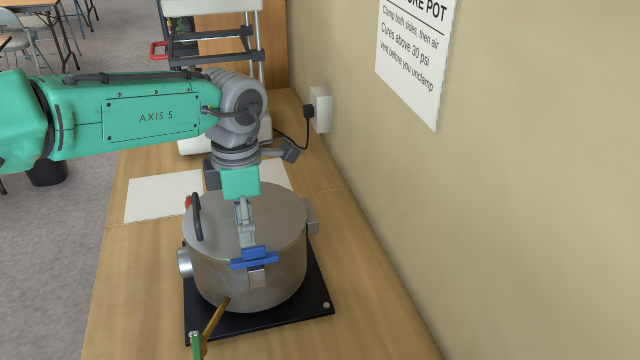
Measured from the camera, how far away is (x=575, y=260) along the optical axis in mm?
459

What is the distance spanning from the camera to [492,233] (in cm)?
59.6

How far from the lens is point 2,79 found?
1.232 ft

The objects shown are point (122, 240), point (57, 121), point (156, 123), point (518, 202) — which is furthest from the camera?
point (122, 240)

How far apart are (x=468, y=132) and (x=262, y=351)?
51.5cm

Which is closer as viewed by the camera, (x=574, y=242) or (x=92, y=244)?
(x=574, y=242)

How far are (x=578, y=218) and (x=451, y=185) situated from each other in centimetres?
24.5

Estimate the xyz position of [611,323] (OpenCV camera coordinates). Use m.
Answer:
(0.274, 0.135, 0.426)

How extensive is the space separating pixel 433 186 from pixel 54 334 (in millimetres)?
1825

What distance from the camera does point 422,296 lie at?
855 mm

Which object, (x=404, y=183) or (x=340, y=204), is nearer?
(x=404, y=183)

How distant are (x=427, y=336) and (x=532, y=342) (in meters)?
0.303

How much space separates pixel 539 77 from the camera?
469 millimetres

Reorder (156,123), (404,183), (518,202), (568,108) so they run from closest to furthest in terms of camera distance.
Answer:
(568,108) < (156,123) < (518,202) < (404,183)

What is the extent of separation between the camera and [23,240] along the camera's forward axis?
2.348 m

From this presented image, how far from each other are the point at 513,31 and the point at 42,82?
1.548 ft

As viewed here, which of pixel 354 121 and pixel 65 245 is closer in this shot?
pixel 354 121

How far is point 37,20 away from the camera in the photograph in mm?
4031

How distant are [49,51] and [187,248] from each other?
193.42 inches

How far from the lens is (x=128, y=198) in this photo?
1.176m

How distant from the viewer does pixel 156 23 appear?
558.5cm

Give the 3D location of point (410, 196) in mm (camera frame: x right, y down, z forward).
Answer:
(167, 31, 838)

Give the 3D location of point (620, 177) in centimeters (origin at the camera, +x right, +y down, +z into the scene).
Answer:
(26.0, -0.2, 39.2)
